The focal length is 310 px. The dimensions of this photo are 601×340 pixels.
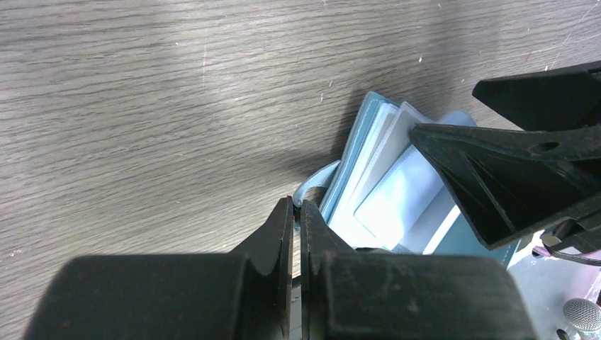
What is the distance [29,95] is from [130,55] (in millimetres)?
39

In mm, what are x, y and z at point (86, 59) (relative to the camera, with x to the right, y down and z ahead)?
(-84, -43, 119)

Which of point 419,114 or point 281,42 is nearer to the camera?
point 281,42

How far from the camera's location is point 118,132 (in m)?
0.132

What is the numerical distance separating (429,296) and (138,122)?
0.452ft

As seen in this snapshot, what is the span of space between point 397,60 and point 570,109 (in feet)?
0.338

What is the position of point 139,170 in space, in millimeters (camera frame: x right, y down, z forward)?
(-74, 0, 141)

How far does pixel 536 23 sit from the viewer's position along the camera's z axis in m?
0.243

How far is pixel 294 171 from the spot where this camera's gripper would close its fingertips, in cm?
3.7

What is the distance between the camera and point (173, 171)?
0.149 metres

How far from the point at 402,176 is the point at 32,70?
0.192 meters

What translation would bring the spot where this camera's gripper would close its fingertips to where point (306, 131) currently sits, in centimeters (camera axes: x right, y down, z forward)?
(0.7, -4.1, 2.7)

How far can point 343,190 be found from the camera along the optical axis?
0.186m

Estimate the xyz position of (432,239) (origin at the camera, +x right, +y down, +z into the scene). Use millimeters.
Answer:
(92, 47, 211)

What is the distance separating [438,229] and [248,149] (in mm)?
142

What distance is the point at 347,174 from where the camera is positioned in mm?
186

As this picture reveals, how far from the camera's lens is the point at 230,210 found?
17.1 cm

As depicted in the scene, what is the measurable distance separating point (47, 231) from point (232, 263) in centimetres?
13.9

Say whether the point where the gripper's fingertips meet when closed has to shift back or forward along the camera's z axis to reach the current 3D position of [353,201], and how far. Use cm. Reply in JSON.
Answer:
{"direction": "forward", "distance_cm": 4.3}

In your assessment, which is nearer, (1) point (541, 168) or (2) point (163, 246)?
(1) point (541, 168)

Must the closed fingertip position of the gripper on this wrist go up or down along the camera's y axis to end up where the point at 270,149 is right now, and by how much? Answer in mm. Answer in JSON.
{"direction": "up", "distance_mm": 30}

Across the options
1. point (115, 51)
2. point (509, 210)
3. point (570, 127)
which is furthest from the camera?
point (570, 127)

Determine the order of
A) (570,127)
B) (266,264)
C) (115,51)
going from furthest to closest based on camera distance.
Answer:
(570,127) → (115,51) → (266,264)

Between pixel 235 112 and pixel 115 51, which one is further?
pixel 235 112

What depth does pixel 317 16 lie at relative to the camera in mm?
157

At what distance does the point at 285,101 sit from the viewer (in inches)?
6.47

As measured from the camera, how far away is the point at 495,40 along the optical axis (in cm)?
22.7
